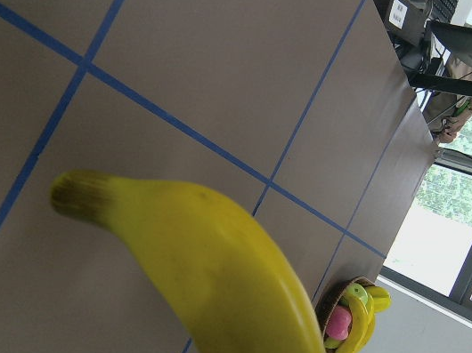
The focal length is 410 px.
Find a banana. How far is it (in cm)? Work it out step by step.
Position in the image: (222, 273)
Opposite edges: (167, 300), (255, 221)
Apparent span = √((255 - 167)² + (300 - 221)²) = 118 px
Real span ≈ 4.7 cm
Distance = focal length × real span / apparent span = 410 × 4.7 / 118 = 16.3 cm
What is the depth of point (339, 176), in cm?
91.5
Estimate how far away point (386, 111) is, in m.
0.983
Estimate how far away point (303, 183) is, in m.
0.809
